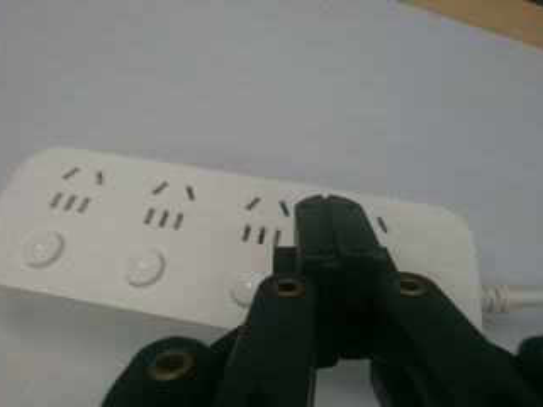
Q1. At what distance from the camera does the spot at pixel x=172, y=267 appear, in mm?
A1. I'd say 144mm.

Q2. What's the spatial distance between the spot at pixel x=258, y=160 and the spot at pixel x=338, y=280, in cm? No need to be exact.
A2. Close to 14cm.

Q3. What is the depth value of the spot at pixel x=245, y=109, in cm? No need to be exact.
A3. 23cm, roughly.

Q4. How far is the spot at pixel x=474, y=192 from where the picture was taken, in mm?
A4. That's 197mm.

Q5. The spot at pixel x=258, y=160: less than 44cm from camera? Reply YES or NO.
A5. YES

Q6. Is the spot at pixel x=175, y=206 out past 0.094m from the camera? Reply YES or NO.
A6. YES

